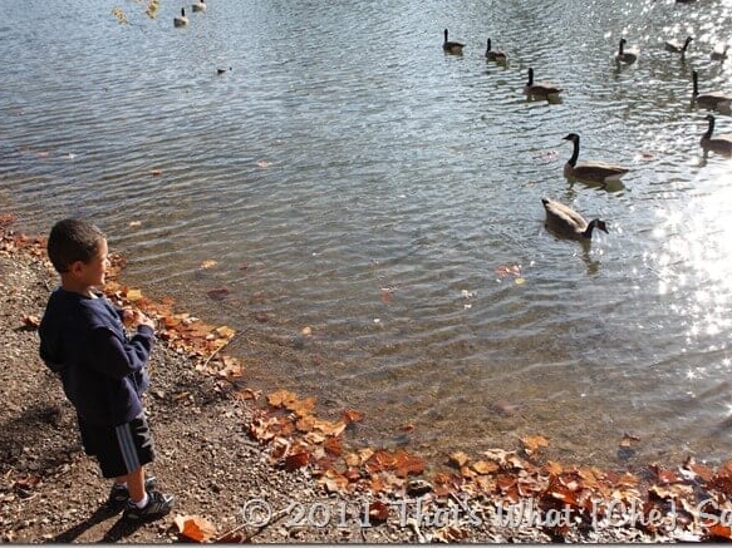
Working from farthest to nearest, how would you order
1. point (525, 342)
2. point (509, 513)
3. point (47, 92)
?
1. point (47, 92)
2. point (525, 342)
3. point (509, 513)

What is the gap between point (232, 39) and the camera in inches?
950

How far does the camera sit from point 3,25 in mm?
28477

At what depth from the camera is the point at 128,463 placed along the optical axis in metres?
4.18

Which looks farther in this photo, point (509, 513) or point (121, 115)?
point (121, 115)

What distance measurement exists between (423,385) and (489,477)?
144 centimetres

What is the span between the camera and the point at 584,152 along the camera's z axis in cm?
1266

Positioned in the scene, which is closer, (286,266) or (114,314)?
(114,314)

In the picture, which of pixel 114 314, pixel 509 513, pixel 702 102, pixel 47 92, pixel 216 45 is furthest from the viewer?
pixel 216 45

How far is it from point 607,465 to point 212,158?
9.92 meters

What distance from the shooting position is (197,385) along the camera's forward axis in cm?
621

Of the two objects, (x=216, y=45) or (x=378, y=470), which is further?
(x=216, y=45)

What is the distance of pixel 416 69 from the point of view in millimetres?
18463

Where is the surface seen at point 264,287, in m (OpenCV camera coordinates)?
(-1.33, 0.18, 8.41)

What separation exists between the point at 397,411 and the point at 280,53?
17659mm

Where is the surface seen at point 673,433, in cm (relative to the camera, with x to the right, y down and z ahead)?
(283, 147, 584)

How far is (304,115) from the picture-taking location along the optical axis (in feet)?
49.4

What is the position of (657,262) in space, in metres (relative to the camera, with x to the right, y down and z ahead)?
(3.92, -0.15, 8.55)

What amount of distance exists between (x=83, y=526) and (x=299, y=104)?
12951 millimetres

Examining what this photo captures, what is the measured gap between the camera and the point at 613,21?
2310cm

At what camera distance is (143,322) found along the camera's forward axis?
4.17m

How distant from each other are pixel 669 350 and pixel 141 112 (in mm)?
13634

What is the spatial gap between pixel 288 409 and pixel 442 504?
1.89 m
